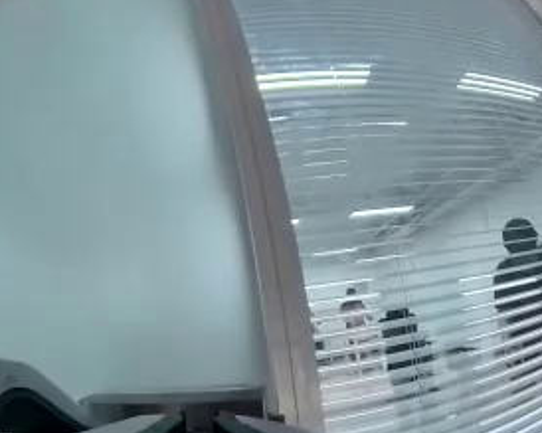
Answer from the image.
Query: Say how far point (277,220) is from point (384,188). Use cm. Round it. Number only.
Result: 18
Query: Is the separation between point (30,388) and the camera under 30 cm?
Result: Yes.
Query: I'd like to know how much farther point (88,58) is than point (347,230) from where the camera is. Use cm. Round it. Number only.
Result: 10
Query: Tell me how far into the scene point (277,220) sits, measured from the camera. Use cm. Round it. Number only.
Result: 41
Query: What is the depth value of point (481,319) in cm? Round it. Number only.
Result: 41
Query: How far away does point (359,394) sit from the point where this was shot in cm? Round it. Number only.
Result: 35
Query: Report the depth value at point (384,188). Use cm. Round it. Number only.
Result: 46
